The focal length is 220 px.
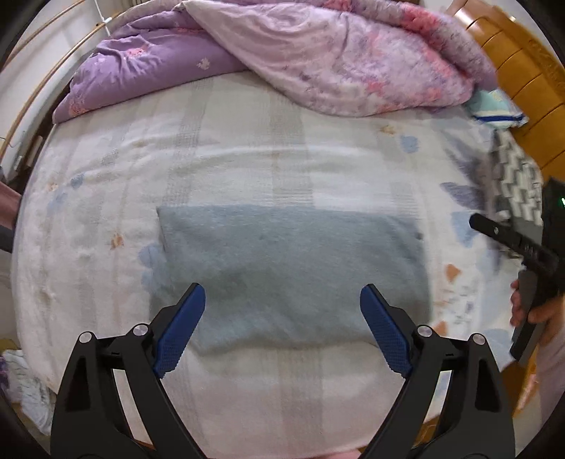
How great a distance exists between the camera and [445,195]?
0.380 m

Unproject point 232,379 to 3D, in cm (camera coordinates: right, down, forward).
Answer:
(-7.6, 22.1, 25.3)

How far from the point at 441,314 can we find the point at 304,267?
0.283 metres

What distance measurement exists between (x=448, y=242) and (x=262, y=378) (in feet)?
1.373

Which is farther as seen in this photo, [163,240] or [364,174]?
[364,174]

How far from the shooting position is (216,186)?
0.349 meters

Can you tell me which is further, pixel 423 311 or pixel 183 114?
pixel 183 114

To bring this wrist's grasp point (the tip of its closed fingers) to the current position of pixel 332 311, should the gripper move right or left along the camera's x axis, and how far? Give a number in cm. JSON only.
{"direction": "right", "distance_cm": 7.1}

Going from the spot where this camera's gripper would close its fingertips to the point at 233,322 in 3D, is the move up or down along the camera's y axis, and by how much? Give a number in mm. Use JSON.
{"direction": "down", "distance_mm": 100}

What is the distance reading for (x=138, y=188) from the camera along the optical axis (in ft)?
1.116

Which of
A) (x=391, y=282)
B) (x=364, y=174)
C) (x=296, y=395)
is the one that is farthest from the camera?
(x=364, y=174)

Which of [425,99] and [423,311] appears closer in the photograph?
[423,311]

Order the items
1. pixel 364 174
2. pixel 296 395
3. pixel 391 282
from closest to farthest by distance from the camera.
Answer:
pixel 296 395
pixel 391 282
pixel 364 174

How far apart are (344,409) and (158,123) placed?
668mm

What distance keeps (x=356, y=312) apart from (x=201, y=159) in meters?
0.372

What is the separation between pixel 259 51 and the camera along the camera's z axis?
38.7 centimetres

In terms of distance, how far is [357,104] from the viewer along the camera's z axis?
403mm

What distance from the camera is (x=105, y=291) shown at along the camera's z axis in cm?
27.4

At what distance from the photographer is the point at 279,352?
10.73 inches

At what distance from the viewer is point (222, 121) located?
39.6cm

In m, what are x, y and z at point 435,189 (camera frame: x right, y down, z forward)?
(0.329, -0.083, 0.382)

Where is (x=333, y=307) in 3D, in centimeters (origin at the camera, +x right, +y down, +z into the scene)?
(7.3, 11.7, 29.9)

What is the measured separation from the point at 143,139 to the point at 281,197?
13.41 inches

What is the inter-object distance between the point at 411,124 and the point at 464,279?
0.392 meters

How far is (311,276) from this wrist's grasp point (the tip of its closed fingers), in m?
0.189

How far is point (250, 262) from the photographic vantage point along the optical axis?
0.310m

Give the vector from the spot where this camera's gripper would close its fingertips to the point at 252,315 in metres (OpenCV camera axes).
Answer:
(-0.045, 0.091, 0.158)
